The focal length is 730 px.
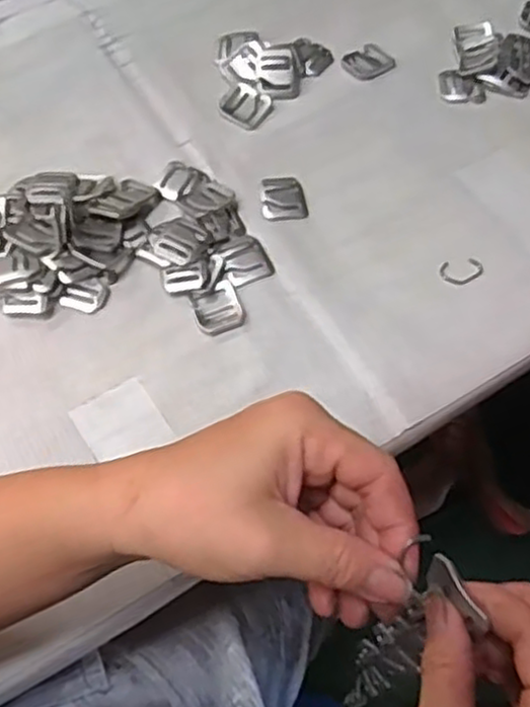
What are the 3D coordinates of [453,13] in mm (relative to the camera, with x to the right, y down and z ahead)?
(151, -272, 590)

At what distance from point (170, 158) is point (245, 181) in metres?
0.058

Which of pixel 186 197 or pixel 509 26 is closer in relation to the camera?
pixel 186 197

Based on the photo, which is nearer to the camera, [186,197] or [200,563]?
[200,563]

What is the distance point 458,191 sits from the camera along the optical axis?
51.9 cm

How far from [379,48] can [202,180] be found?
0.186 metres

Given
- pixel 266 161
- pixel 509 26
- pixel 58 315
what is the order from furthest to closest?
pixel 509 26, pixel 266 161, pixel 58 315

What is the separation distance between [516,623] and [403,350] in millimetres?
231

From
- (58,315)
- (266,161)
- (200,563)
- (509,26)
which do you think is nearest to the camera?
(200,563)

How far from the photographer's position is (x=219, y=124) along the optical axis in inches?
21.39

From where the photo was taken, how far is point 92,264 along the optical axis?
48.1 cm

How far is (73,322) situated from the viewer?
475 millimetres

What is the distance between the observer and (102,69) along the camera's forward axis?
1.901 ft

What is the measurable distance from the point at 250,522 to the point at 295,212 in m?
0.301

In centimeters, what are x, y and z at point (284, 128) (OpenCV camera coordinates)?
(1.4, -16.6, 54.6)

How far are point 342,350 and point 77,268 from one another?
0.583 ft

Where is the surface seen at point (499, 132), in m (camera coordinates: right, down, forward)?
(0.174, -0.165, 0.545)

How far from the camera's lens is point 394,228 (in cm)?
50.7

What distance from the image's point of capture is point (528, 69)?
1.850 feet

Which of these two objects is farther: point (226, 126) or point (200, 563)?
point (226, 126)

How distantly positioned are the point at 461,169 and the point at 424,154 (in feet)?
0.097

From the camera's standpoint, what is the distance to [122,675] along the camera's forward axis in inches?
17.43

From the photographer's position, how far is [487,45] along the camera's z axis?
56.7cm
